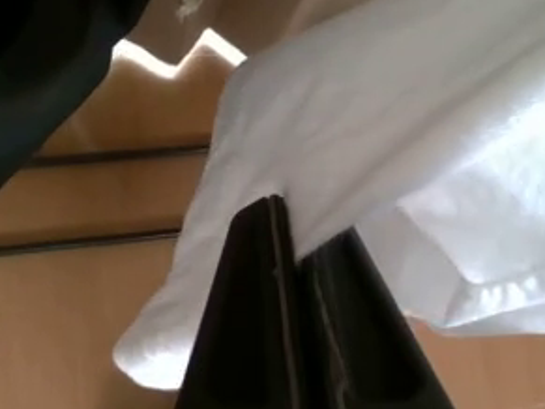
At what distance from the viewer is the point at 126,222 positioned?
1177 millimetres

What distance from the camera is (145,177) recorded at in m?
1.209

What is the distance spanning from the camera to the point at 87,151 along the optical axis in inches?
46.28

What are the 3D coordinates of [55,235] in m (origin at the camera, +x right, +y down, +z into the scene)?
(-0.413, 0.058, 1.132)

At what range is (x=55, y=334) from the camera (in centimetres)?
110.9

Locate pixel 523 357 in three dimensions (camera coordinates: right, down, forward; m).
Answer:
(0.549, 0.336, 1.343)

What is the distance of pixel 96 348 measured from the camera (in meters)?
1.125

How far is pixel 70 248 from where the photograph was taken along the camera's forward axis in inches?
44.18

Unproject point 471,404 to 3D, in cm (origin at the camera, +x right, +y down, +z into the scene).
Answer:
(41.8, 42.2, 128.2)

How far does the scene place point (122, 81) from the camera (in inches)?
48.01

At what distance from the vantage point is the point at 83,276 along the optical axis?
1.137m

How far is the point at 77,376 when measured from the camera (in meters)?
1.109
